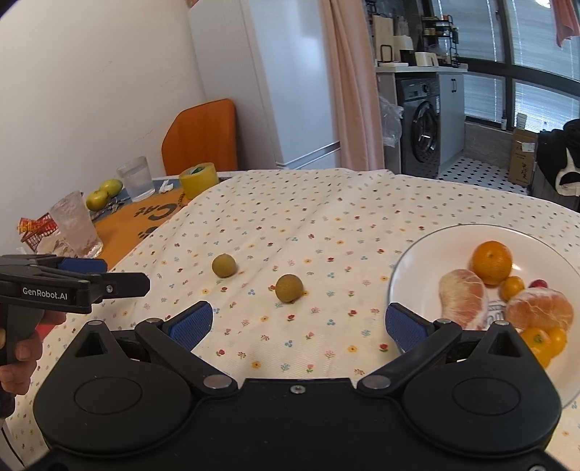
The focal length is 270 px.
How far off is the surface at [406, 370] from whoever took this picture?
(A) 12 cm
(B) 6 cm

(B)

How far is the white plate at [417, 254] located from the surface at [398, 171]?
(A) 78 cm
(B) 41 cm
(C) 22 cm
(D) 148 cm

(D)

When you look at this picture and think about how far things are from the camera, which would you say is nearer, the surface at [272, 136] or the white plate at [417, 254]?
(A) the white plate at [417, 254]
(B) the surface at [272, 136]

(A)

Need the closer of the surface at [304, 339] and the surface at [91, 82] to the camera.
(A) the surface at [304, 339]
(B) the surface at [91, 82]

(A)

